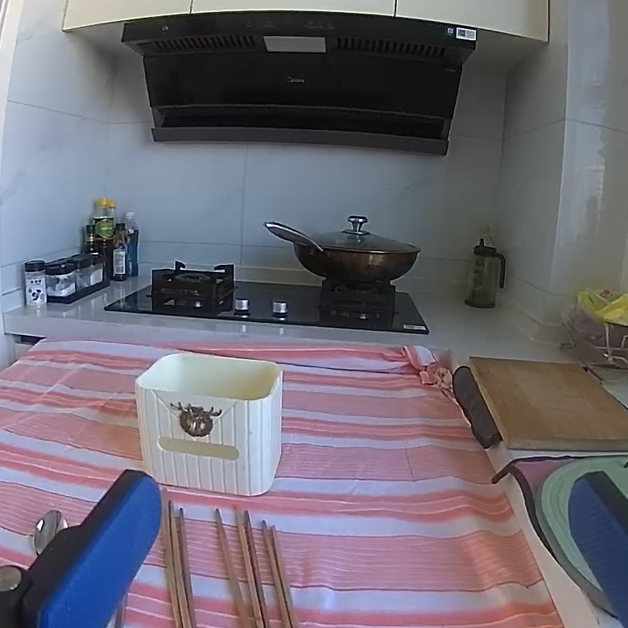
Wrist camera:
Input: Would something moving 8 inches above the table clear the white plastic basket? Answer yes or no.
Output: yes
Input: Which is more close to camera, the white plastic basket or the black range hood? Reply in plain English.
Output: That's the white plastic basket.
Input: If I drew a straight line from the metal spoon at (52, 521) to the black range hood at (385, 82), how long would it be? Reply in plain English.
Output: Roughly 49.2 inches in a straight line.
